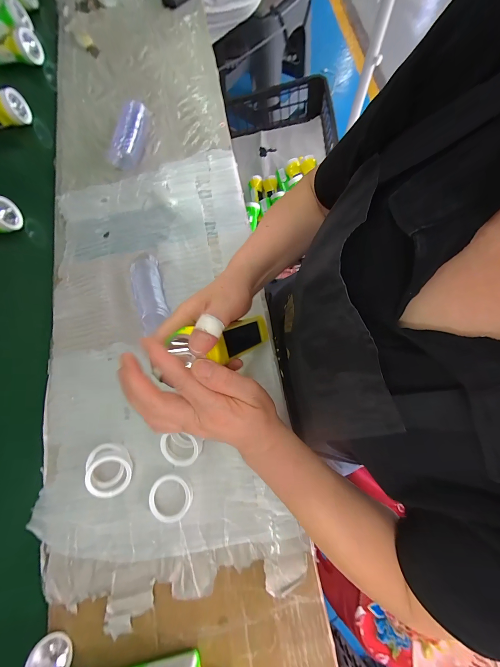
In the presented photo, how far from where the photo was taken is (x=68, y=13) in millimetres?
428

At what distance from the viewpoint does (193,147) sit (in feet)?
1.549

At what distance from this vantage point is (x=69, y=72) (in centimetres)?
42.3

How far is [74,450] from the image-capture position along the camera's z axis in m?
0.345

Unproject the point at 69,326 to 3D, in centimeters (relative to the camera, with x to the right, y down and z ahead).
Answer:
(-26.7, -1.0, 38.4)

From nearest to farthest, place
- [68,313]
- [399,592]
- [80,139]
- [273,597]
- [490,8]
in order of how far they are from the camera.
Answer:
[490,8] < [399,592] < [273,597] < [68,313] < [80,139]

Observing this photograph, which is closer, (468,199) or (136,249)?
(468,199)

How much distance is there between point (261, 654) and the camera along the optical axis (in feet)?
0.959

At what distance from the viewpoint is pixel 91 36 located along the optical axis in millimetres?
422

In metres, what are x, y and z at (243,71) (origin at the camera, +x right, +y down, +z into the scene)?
(-0.025, -1.086, 1.074)

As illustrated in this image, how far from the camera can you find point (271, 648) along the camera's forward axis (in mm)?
293

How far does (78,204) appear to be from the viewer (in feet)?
1.392

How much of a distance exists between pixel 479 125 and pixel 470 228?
2.37 inches

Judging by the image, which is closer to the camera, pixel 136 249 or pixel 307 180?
pixel 307 180

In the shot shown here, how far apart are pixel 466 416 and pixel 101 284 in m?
0.457

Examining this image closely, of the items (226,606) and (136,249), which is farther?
(136,249)

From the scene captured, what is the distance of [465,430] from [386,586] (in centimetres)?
18.0

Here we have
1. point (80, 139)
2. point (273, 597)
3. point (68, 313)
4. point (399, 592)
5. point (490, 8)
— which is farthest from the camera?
point (80, 139)

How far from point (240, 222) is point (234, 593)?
0.510 m

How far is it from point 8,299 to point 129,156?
0.451m

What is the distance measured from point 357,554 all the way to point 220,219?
462 mm

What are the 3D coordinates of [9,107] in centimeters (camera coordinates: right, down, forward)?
(-36.8, -34.7, 39.8)

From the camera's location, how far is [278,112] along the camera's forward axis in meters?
0.882
